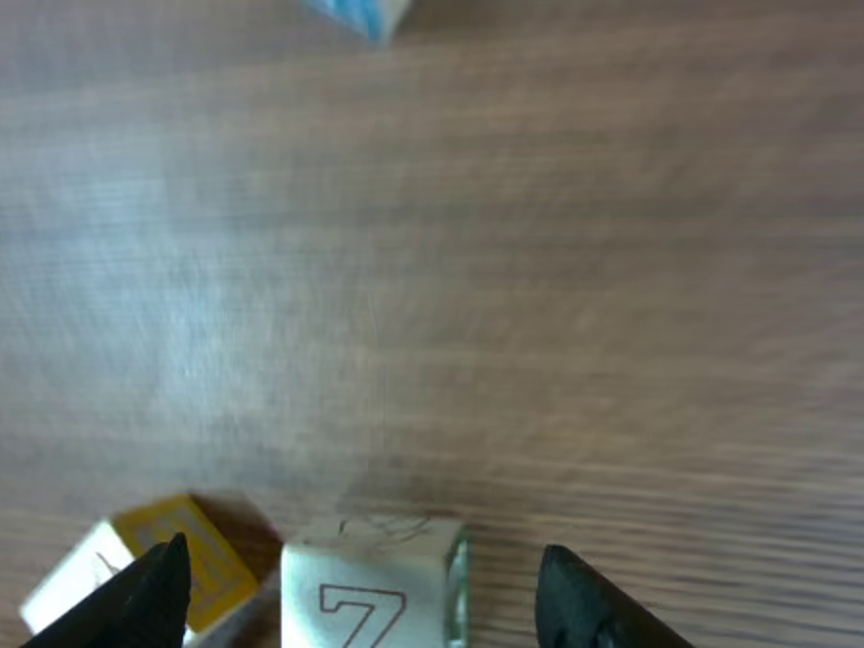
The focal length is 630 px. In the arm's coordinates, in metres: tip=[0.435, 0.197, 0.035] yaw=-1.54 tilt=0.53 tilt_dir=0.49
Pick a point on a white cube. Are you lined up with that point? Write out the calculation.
White cube: pixel (375, 567)
Going straight down, the gripper lands at: (383, 547)
Offset right in the picture ~ -0.001 m
Offset up in the picture ~ -0.004 m
Picture right, in the arm's axes = (cos(yaw), sin(yaw)) = (cos(-1.54), sin(-1.54)) = (0.031, -1.000)
Picture up, in the arm's axes = (-sin(yaw), cos(yaw)) = (1.000, 0.031)
Move = offset right * picture right + offset up * picture up = -0.001 * (0.031, -1.000) + (-0.004) * (1.000, 0.031) = (-0.004, 0.001) m
New position = tip + move = (0.435, 0.197) + (-0.004, 0.001) = (0.431, 0.198) m
Distance to move = sqrt((-0.004)**2 + 0.001**2) = 0.004 m
Lined up (within 0.02 m)? 0.004 < 0.02, so yes
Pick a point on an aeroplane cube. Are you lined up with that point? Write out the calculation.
Aeroplane cube: pixel (126, 533)
Going straight down, the gripper lands at: (383, 547)
Offset right in the picture ~ -0.054 m
Offset up in the picture ~ -0.002 m
Picture right, in the arm's axes = (cos(yaw), sin(yaw)) = (cos(-1.54), sin(-1.54)) = (0.031, -1.000)
Picture up, in the arm's axes = (-sin(yaw), cos(yaw)) = (1.000, 0.031)
Move = offset right * picture right + offset up * picture up = -0.054 * (0.031, -1.000) + (-0.002) * (1.000, 0.031) = (-0.004, 0.054) m
New position = tip + move = (0.435, 0.197) + (-0.004, 0.054) = (0.431, 0.251) m
Distance to move = sqrt((-0.004)**2 + 0.054**2) = 0.054 m
Lined up (within 0.02 m)? 0.054 >= 0.02, so no
